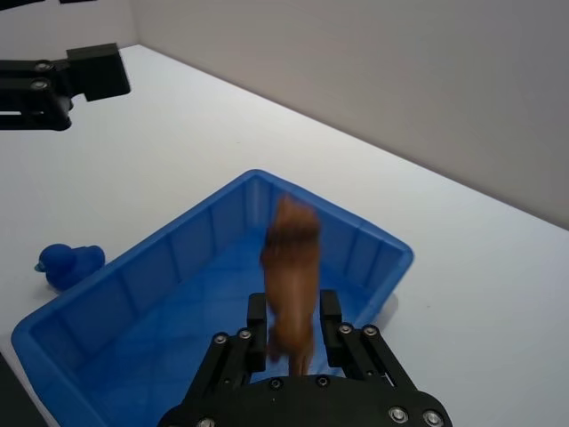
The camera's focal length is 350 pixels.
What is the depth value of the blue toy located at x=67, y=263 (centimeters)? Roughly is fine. About 31 centimeters
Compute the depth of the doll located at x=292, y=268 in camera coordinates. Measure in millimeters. About 163 millimeters
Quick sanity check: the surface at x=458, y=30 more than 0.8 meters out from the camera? No
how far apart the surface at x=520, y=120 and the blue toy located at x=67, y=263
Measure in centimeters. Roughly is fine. About 50 centimeters
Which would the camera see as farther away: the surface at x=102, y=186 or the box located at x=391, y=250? The surface at x=102, y=186
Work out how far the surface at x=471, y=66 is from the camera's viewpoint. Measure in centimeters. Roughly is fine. About 41 centimeters
